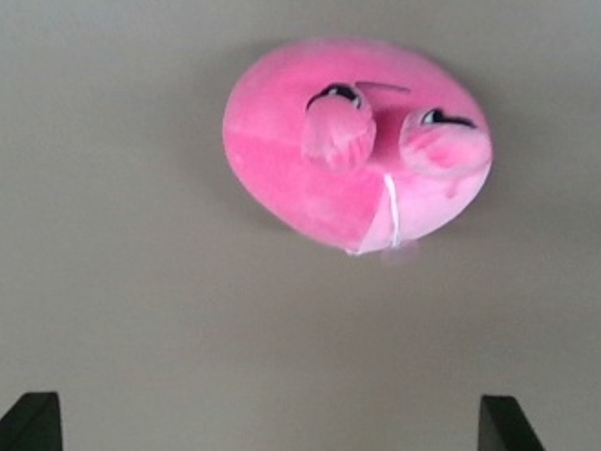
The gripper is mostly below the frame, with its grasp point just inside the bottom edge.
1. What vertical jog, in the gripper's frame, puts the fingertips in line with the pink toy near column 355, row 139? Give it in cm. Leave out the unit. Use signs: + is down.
-5.9
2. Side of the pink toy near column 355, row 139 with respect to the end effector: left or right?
right
